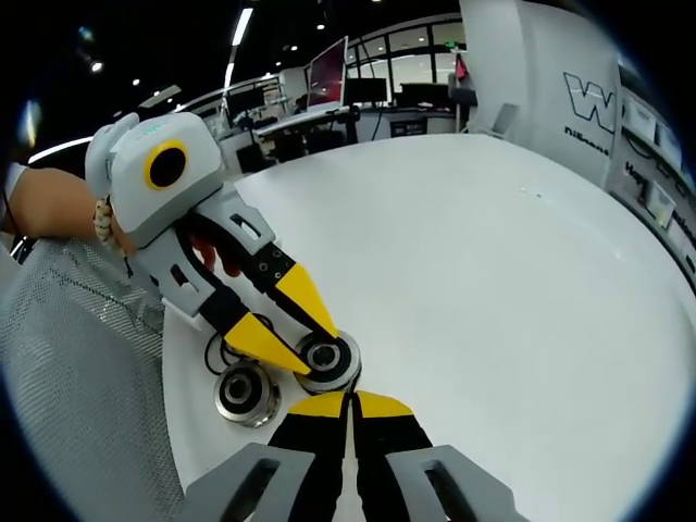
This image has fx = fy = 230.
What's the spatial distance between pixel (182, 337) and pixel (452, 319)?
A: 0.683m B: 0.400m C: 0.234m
C
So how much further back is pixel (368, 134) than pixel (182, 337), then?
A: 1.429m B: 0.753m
A
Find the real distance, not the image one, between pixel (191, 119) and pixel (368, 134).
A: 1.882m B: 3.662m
A
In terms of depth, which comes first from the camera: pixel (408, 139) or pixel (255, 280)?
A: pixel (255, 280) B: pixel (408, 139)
A
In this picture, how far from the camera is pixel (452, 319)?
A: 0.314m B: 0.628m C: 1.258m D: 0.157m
D
